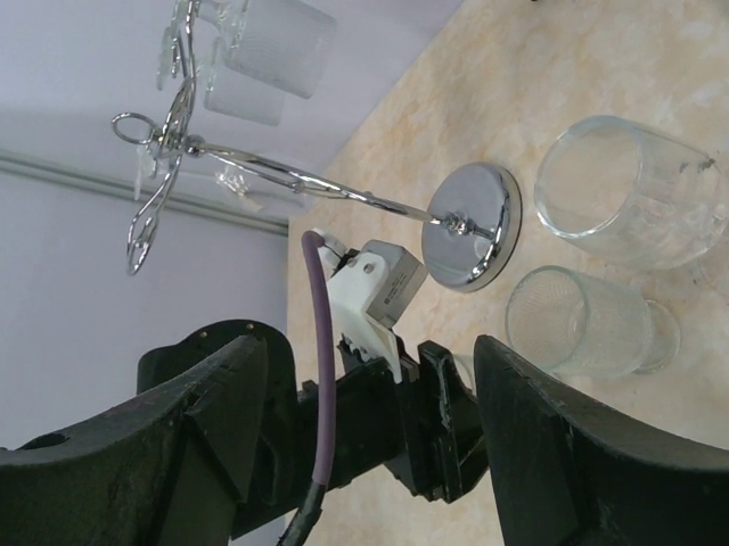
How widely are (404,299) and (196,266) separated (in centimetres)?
82.1

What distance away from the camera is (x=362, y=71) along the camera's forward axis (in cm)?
77.1

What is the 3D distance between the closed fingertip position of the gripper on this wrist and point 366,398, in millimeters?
141

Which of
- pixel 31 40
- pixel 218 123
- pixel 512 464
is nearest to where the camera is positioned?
pixel 512 464

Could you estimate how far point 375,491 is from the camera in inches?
24.89

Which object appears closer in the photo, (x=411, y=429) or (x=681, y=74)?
(x=411, y=429)

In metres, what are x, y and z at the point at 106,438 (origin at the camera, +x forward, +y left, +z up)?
(0.073, 0.038, -0.025)

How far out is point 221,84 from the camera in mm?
460

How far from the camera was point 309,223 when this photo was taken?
1008 millimetres

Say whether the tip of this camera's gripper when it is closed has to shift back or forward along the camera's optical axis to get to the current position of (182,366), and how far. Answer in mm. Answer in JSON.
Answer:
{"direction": "forward", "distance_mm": 66}

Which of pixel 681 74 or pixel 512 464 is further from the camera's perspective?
pixel 681 74

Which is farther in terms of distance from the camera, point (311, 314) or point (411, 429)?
point (311, 314)

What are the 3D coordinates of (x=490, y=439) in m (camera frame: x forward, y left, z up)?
(0.127, -0.033, -0.043)

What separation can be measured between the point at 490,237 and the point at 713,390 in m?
0.244

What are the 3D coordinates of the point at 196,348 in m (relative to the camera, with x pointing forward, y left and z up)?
(0.224, 0.076, -0.034)

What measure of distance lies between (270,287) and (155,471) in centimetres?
100.8

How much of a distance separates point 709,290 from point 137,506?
37.7 cm

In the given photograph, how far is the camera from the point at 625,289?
318 mm

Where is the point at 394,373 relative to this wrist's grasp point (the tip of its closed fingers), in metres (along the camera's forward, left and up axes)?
(0.129, -0.016, -0.035)

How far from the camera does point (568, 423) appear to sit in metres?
0.081

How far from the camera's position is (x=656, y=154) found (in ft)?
0.679

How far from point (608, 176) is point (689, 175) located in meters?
0.042

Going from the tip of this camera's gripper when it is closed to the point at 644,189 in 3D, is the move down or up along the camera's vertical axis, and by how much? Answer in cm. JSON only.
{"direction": "up", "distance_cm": 5.7}

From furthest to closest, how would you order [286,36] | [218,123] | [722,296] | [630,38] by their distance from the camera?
[218,123], [630,38], [286,36], [722,296]

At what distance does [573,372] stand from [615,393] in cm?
10.1

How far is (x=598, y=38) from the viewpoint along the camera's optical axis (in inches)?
17.85

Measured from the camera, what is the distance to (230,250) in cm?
106.9
